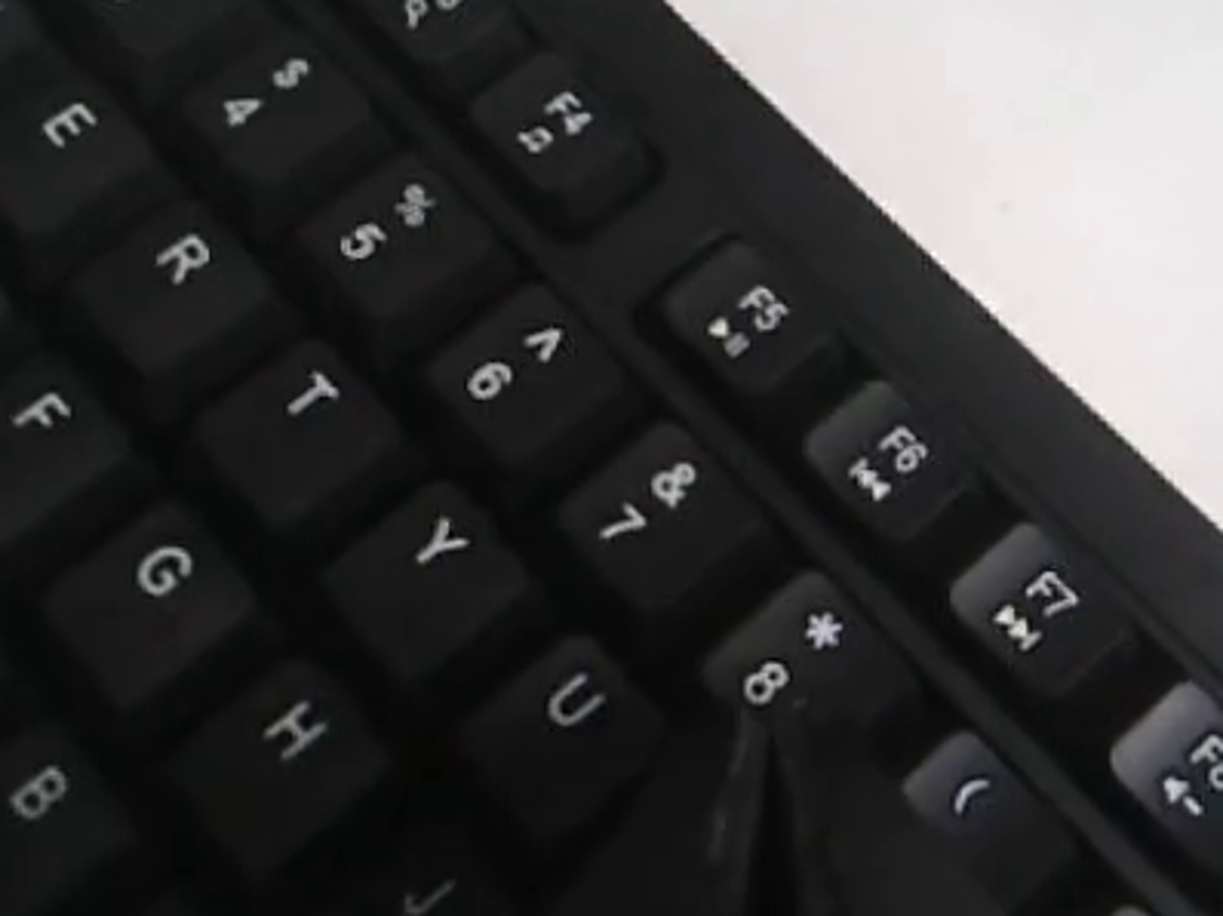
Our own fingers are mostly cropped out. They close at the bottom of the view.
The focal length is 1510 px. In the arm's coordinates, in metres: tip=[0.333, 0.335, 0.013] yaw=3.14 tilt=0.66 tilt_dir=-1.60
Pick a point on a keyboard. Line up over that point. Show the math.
Keyboard: pixel (342, 388)
Where the gripper would land: (761, 901)
Error right in the image: about -0.039 m
Error up in the image: about 0.046 m
Image right, in the arm's axes = (cos(yaw), sin(yaw)) = (cos(3.14), sin(3.14)) = (-1.000, 0.002)
Image up, in the arm's axes = (-sin(yaw), cos(yaw)) = (-0.002, -1.000)
Move = error right * image right + error up * image up = -0.039 * (-1.000, 0.002) + 0.046 * (-0.002, -1.000) = (0.039, -0.046) m
Goal = tip + move = (0.333, 0.335) + (0.039, -0.046) = (0.372, 0.289) m
Length of the move = sqrt(0.039^2 + (-0.046)^2) = 0.060 m
Already lined up (within 0.02 m)? 0.060 >= 0.02, so no
